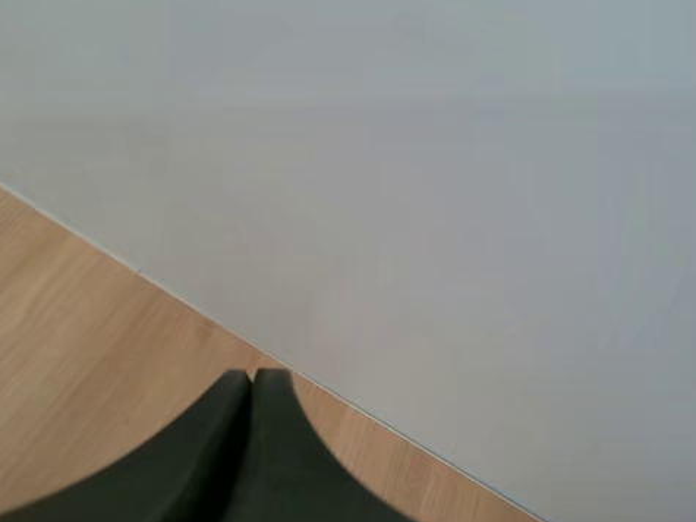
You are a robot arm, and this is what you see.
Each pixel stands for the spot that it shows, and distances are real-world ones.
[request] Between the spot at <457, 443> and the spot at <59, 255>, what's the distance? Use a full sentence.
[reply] In the real scene, the spot at <457, 443> and the spot at <59, 255> are separated by 13.7 inches, point to point.
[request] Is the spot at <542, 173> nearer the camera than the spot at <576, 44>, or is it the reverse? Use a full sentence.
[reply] When the spot at <542, 173> and the spot at <576, 44> are compared by distance to the camera, the closer is the spot at <576, 44>.
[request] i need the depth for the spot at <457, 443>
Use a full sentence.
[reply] Along the camera's viewing axis, the spot at <457, 443> is 18.0 inches out.
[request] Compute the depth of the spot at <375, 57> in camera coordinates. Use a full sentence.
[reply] The spot at <375, 57> has a depth from the camera of 10.2 inches.
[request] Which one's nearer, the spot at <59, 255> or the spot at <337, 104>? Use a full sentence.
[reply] Between the spot at <59, 255> and the spot at <337, 104>, the lens is nearest to the spot at <337, 104>.
